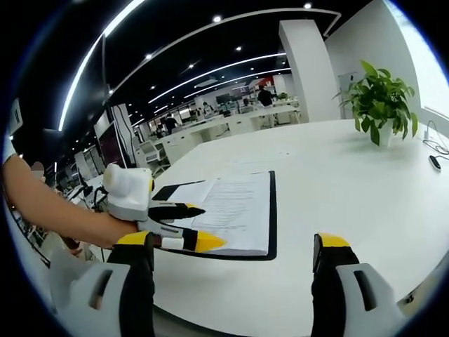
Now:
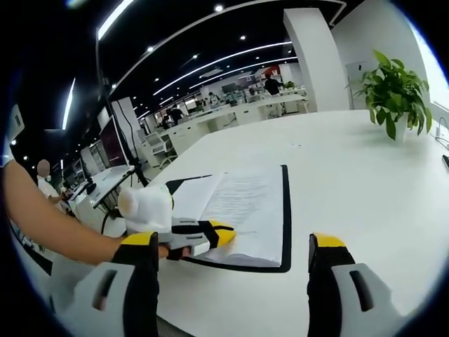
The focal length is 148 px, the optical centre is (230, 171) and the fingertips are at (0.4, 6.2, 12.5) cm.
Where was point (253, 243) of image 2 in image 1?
[242, 236]
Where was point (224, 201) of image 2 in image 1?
[216, 203]
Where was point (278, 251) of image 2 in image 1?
[265, 243]
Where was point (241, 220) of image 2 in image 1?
[232, 219]
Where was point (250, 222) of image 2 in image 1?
[239, 220]
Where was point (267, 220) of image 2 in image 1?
[255, 218]
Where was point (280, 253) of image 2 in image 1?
[267, 244]
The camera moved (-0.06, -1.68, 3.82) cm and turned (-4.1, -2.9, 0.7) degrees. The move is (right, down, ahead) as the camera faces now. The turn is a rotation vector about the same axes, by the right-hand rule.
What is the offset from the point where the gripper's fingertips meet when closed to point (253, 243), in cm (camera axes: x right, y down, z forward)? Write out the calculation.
In image 1: (242, 236)
Lens distortion: too large to triangulate
Estimated depth ~ 23.0 cm
Right of the camera ~ 3.9 cm
Down from the camera ~ 12.2 cm
From the fingertips = (right, down, depth) - fingertips = (3.9, 12.2, 23.0) - (0.4, 6.2, 12.5) = (3.5, 6.0, 10.5) cm
Would closing now pinch that exact spot? no
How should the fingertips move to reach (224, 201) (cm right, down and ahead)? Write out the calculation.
In image 1: (216, 203)
Lens distortion: small
Without the rotation = (216, 203) rotated by (4.1, 2.9, -0.7) degrees = (224, 192)
Parallax in y = 192 - 201 = -9 px, too small to triangulate
Estimated depth ~ 36.1 cm
Right of the camera ~ -1.6 cm
Down from the camera ~ 7.5 cm
From the fingertips = (right, down, depth) - fingertips = (-1.6, 7.5, 36.1) - (0.4, 6.2, 12.5) = (-2.0, 1.3, 23.6) cm
Would closing now pinch that exact spot? no
